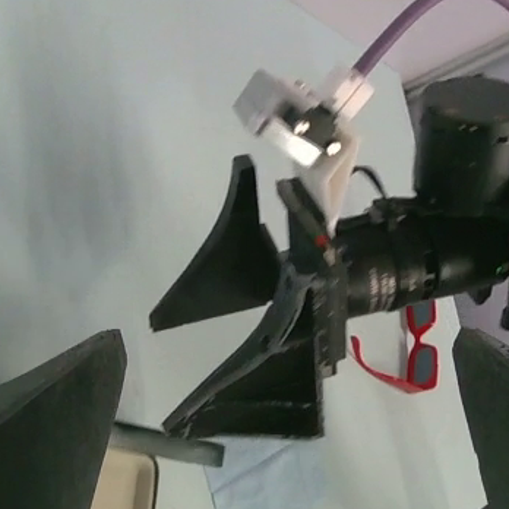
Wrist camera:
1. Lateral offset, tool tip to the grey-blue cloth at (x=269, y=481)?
With respect to the gripper tips, the lateral displacement of the grey-blue cloth at (x=269, y=481) is 1.8 cm to the left.
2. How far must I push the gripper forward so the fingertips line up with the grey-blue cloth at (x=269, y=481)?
The grey-blue cloth at (x=269, y=481) lies ahead of the gripper tips, along the gripper axis, by 8.3 cm.
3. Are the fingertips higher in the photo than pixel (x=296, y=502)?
Yes.
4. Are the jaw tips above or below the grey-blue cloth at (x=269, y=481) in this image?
The jaw tips appear above the grey-blue cloth at (x=269, y=481) in the image.
